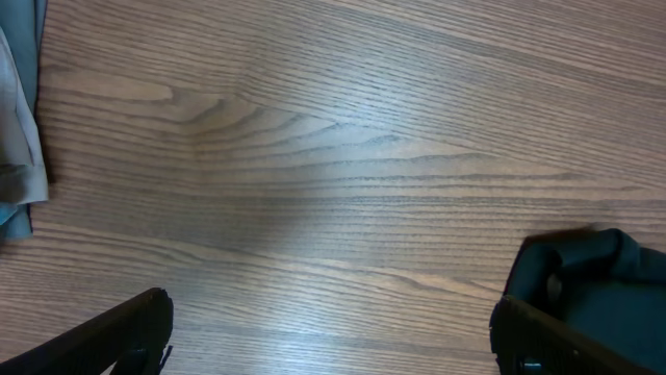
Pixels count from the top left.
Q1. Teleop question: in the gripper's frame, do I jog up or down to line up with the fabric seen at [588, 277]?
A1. down

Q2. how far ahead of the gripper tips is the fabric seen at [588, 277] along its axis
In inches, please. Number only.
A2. 6.5

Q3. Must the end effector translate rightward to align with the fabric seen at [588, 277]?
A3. Yes.

